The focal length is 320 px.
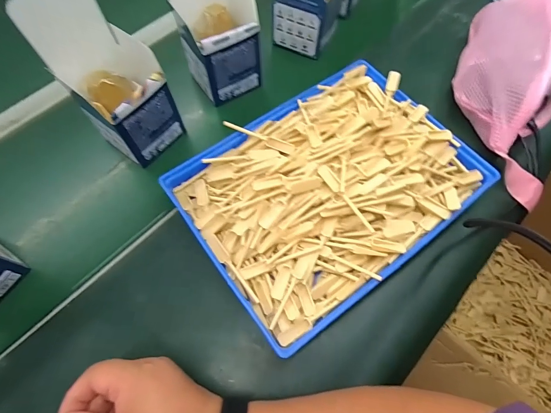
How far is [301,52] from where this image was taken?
0.51m

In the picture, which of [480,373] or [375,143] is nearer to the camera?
[375,143]

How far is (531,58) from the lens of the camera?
1.363ft

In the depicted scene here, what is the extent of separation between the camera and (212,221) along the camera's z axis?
1.177 feet

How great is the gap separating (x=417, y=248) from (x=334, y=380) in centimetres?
15.9

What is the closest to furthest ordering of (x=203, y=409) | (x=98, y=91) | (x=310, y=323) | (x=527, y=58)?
(x=203, y=409)
(x=310, y=323)
(x=98, y=91)
(x=527, y=58)

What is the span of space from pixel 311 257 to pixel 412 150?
0.17 meters

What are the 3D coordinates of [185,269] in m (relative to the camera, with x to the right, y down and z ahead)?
(-0.123, 0.086, 0.443)

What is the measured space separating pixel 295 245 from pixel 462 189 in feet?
0.67

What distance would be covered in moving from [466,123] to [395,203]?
0.20 metres

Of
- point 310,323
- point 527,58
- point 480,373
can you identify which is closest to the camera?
point 310,323

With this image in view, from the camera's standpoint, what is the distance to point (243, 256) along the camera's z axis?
13.51 inches

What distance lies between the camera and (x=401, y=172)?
1.212 ft

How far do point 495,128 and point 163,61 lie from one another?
1.488 ft

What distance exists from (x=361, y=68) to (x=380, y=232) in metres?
0.23

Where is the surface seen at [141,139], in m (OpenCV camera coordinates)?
(-0.162, -0.081, 0.391)

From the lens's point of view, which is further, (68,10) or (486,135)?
(486,135)

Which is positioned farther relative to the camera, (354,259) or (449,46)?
(449,46)

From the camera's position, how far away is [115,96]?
0.38 metres

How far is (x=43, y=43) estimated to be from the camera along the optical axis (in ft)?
1.03

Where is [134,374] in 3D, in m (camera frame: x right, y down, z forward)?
(-0.108, 0.130, 0.249)

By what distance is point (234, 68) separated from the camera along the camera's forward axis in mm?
433

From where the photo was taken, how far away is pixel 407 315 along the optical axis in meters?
0.35
